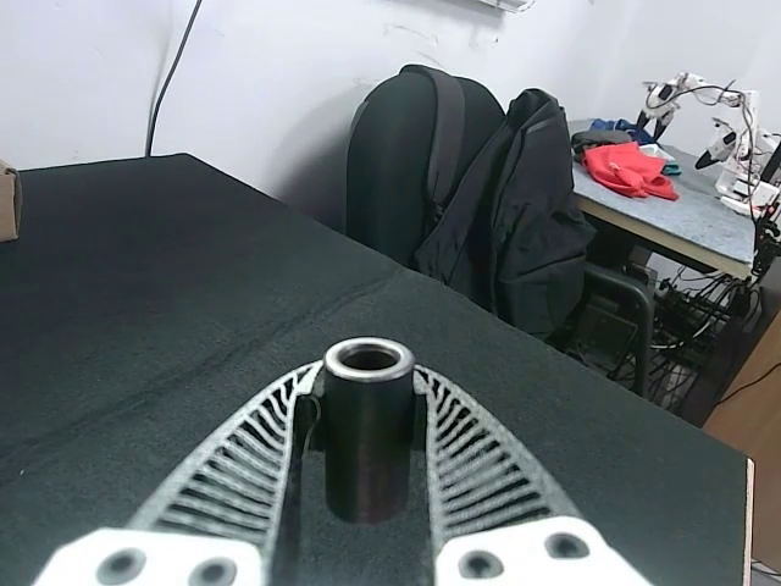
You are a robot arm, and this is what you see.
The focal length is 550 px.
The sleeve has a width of 20 mm.
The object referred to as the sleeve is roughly 41 mm long.
